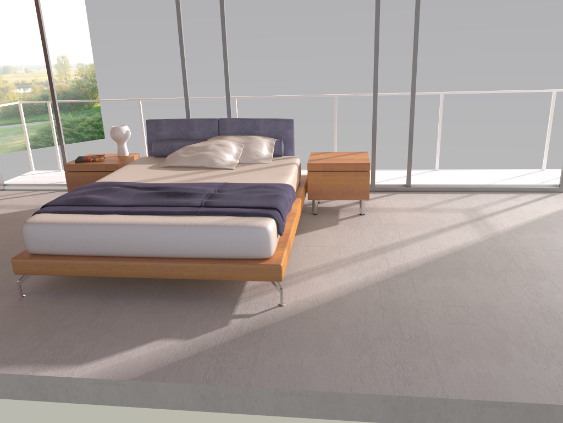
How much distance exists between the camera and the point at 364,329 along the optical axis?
303cm

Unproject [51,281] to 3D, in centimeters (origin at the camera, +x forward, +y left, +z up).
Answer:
(383, 180, -55)

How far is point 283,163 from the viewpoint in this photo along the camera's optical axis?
4933 millimetres

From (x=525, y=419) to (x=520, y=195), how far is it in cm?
368

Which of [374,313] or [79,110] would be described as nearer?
[374,313]

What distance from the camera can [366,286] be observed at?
358 centimetres

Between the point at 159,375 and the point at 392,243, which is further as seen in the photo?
the point at 392,243

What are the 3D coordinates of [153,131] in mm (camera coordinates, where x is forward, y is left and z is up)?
(5520, 1447, 899)

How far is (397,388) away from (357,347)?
40 cm

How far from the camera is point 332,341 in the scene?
115 inches

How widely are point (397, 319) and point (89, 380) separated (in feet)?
6.12

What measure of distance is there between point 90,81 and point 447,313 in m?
23.8

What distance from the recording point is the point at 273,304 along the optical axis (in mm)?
3365

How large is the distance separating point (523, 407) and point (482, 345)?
49 centimetres

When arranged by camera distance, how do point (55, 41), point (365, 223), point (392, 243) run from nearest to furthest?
point (392, 243)
point (365, 223)
point (55, 41)

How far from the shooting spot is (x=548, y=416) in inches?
93.6

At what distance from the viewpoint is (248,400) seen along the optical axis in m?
2.57

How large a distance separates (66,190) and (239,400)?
478 centimetres

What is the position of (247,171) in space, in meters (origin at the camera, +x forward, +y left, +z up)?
(4.68, 0.32, 0.39)

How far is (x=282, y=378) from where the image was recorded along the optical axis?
8.56 ft

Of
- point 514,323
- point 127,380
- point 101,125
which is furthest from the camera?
point 101,125

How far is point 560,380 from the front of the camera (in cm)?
251

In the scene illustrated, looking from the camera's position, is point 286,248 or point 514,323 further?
point 286,248
